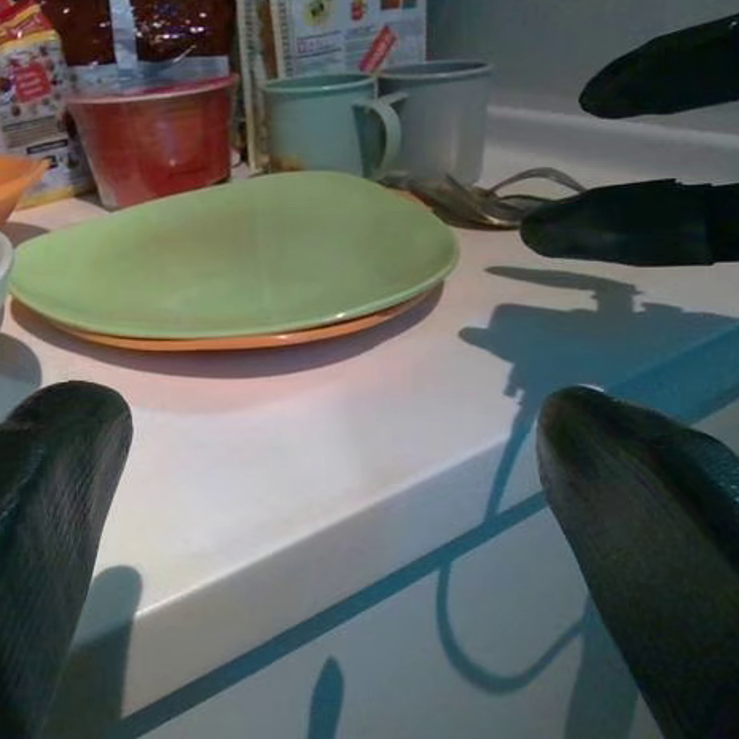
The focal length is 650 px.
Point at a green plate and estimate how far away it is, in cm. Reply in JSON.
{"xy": [199, 246], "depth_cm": 38.3}
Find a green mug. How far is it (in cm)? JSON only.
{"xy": [327, 121], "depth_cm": 45.2}
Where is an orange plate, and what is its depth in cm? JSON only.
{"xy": [330, 332], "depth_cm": 25.2}
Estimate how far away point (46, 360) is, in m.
0.285
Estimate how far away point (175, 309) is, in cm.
31.7
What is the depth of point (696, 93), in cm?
18.8
